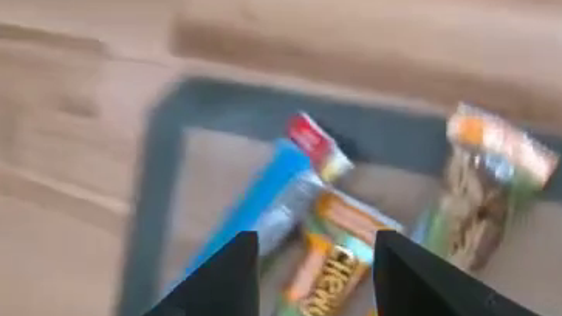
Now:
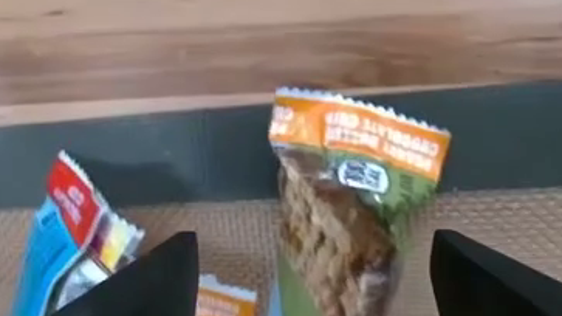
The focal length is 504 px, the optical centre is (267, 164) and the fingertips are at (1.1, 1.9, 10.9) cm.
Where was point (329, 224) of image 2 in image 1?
[471, 184]
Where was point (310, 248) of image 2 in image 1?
[457, 195]
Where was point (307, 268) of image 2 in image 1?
[451, 207]
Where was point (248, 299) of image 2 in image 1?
[395, 229]
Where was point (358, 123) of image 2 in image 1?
[503, 137]
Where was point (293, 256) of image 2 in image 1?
[445, 197]
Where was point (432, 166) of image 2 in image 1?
[543, 173]
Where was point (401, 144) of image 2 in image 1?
[527, 155]
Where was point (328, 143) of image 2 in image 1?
[483, 143]
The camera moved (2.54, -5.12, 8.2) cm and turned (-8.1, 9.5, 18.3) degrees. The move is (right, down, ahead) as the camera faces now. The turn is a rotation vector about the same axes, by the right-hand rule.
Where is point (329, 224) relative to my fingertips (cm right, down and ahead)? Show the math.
Same point in image 1: (471, 184)
Lens distortion: small
Corrected for the turn = (471, 184) rotated by (8.1, -9.5, -18.3) degrees = (367, 65)
Disparity in y = 65 − 224 = -159 px
Pixels from centre = 65 − 164 = -99 px
Depth = (focal length × move down − pixels from centre × move ahead) ÷ disparity = (504 × (-5.12) − (-99) × 8.2) ÷ (-159) = (-2580.48 − (-811.8)) ÷ (-159) = -1768.68 ÷ (-159) = 11.1 cm
Right of the camera = (x − centre x) × depth ÷ focal length = (329 − 267) × 11.1 ÷ 504 = 1.4 cm
Down from the camera = (y − centre y) × depth ÷ focal length = (224 − 164) × 11.1 ÷ 504 = 1.3 cm
From the fingertips = (right, down, depth) − fingertips = (1.4, 1.3, 11.1) − (1.1, 1.9, 10.9) = (0.3, -0.6, 0.2) cm
Is that point where the fingertips would close? yes
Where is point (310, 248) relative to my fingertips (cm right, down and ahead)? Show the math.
Same point in image 1: (457, 195)
Lens distortion: small
Corrected for the turn = (457, 195) rotated by (8.1, -9.5, -18.3) degrees = (358, 79)
Disparity in y = 79 − 248 = -169 px
Pixels from centre = 79 − 164 = -85 px
Depth = (focal length × move down − pixels from centre × move ahead) ÷ disparity = (504 × (-5.12) − (-85) × 8.2) ÷ (-169) = (-2580.48 − (-697)) ÷ (-169) = -1883.48 ÷ (-169) = 11.1 cm
Right of the camera = (x − centre x) × depth ÷ focal length = (310 − 267) × 11.1 ÷ 504 = 0.9 cm
Down from the camera = (y − centre y) × depth ÷ focal length = (248 − 164) × 11.1 ÷ 504 = 1.8 cm
From the fingertips = (right, down, depth) − fingertips = (0.9, 1.8, 11.1) − (1.1, 1.9, 10.9) = (-0.2, -0.1, 0.2) cm
Is that point where the fingertips would close? yes
